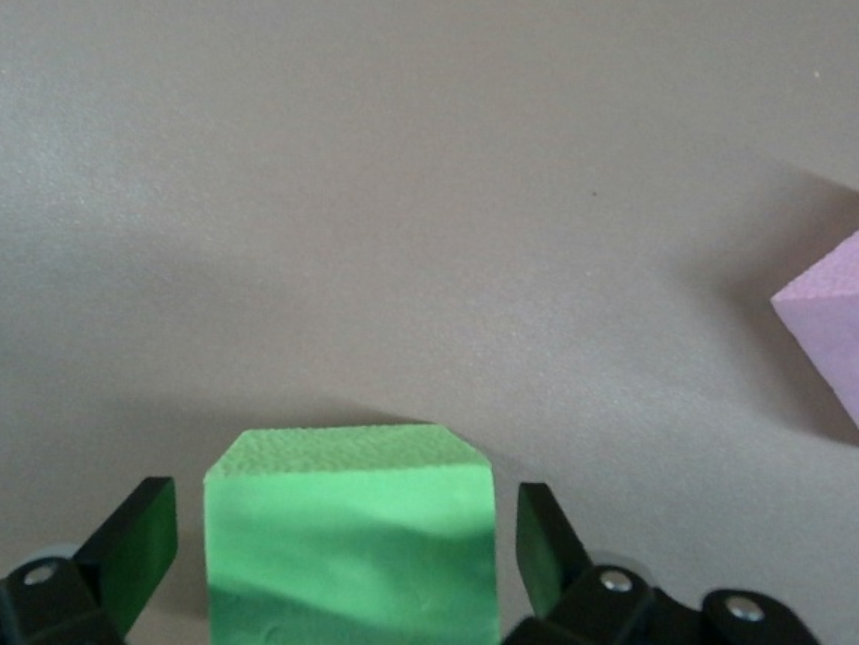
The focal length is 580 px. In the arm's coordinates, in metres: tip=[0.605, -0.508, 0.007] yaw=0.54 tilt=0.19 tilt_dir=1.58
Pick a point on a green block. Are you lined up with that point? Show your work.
Green block: at (351, 533)
Going straight down, the gripper lands at: (347, 511)
Error right in the image ≈ -0.001 m
Error up in the image ≈ 0.010 m (as if seen from straight overhead; perspective puts the point's pixel below the landing spot)
Image right, in the arm's axes = (cos(yaw), sin(yaw)) = (cos(0.54), sin(0.54)) = (0.858, 0.514)
Image up, in the arm's axes = (-sin(yaw), cos(yaw)) = (-0.514, 0.858)
Move = error right × image right + error up × image up = -0.001 × (0.858, 0.514) + 0.010 × (-0.514, 0.858) = (-0.006, 0.008) m
Goal = tip + move = (0.605, -0.508) + (-0.006, 0.008) = (0.599, -0.500) m
Length of the move = √((-0.006)² + 0.008²) = 0.010 m
Lined up (within 0.02 m)? 0.010 < 0.02, so yes
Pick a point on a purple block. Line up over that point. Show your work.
Purple block: at (817, 306)
Going straight down, the gripper lands at: (347, 511)
Error right in the image ≈ 0.146 m
Error up in the image ≈ 0.056 m
Image right, in the arm's axes = (cos(yaw), sin(yaw)) = (cos(0.54), sin(0.54)) = (0.858, 0.514)
Image up, in the arm's axes = (-sin(yaw), cos(yaw)) = (-0.514, 0.858)
Move = error right × image right + error up × image up = 0.146 × (0.858, 0.514) + 0.056 × (-0.514, 0.858) = (0.096, 0.123) m
Goal = tip + move = (0.605, -0.508) + (0.096, 0.123) = (0.701, -0.385) m
Length of the move = √(0.096² + 0.123²) = 0.156 m
Lined up before the move (within 0.02 m)? 0.156 ≥ 0.02, so no
